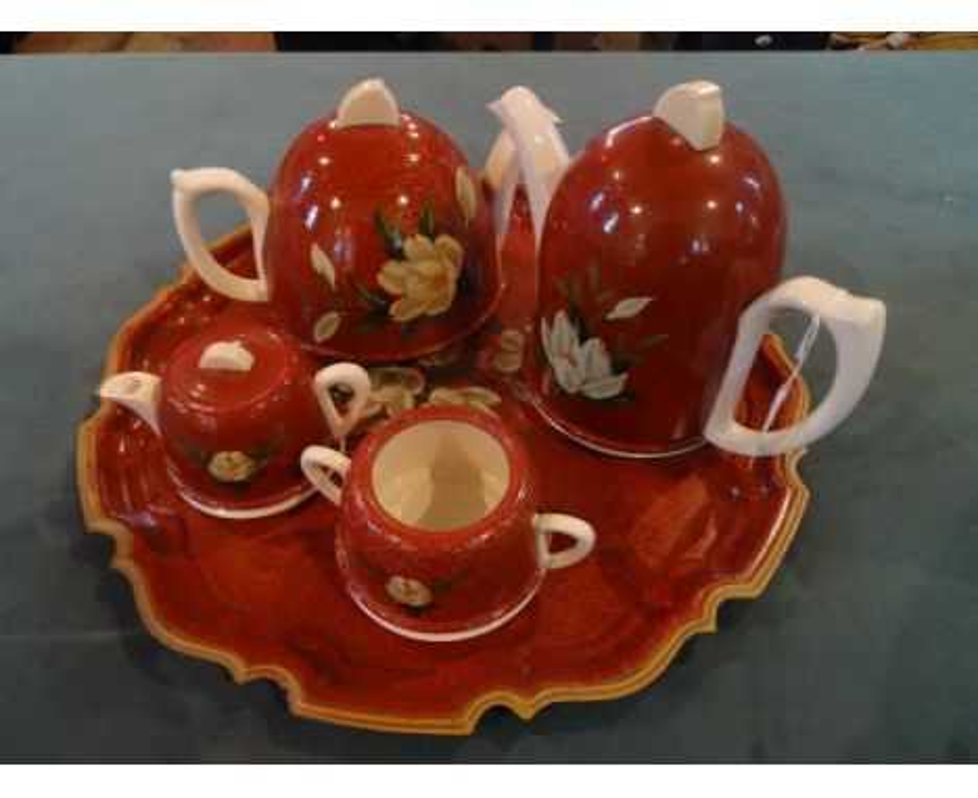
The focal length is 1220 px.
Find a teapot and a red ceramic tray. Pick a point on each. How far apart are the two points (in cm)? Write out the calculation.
Teapot: pixel (663, 278), depth ≈ 61.8 cm
Red ceramic tray: pixel (404, 679), depth ≈ 60.9 cm
Difference in the image plane ≈ 23.9 cm
Depth difference = 61.8 - 60.9 = 0.9 cm
Straight-line distance = sqrt(difference in the image plane^2 + depth difference^2) = sqrt(23.9^2 + 0.9^2) = 23.9 cm
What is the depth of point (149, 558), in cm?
65.1
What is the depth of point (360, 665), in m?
0.615
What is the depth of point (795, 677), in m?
0.641
